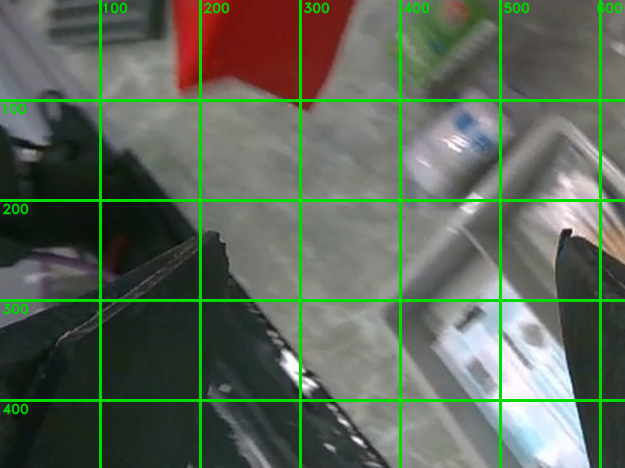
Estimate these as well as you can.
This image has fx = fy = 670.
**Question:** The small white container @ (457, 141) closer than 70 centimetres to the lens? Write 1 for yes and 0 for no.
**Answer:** 1

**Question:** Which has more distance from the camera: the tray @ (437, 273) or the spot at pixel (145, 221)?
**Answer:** That's the spot at pixel (145, 221).

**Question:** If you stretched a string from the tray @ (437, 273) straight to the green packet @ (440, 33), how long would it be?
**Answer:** I get 12.8 centimetres.

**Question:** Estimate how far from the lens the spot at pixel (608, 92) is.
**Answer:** The depth is 30.1 centimetres.

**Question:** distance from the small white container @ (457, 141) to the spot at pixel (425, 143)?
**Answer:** Roughly 1.9 centimetres in a straight line.

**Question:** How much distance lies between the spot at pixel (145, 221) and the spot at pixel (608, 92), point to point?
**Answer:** Roughly 34.5 centimetres in a straight line.

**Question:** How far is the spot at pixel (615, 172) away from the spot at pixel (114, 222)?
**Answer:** It's about 37.7 centimetres.

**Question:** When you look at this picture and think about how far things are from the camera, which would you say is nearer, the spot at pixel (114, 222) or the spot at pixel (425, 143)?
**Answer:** The nearer one is the spot at pixel (425, 143).

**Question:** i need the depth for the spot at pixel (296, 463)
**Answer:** 42.5 centimetres from the camera.

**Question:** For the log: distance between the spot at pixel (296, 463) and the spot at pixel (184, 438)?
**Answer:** Straight line: 31.3 centimetres.

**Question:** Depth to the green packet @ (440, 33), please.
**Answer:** The camera is 34.3 centimetres from the green packet @ (440, 33).

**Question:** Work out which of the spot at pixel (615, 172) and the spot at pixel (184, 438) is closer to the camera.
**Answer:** Closer: the spot at pixel (184, 438)

